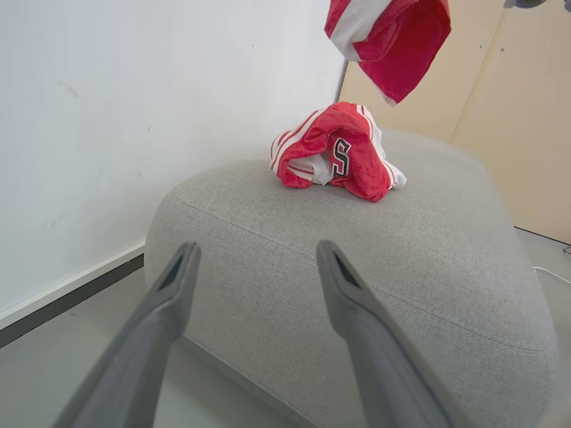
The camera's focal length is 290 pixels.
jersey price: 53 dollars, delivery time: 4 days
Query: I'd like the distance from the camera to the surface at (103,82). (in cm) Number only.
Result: 48.3
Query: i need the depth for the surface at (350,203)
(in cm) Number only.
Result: 42.2
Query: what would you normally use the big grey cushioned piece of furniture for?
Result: sitting on
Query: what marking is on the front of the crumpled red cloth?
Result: it has a black letter s with a white outline.
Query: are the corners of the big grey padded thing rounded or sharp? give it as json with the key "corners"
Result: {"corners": "rounded"}
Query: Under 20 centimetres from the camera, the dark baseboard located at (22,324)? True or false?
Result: false
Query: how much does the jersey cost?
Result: 53 dollars
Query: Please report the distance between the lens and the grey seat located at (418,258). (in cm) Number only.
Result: 35.1
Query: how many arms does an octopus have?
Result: an octopus has eight arms.
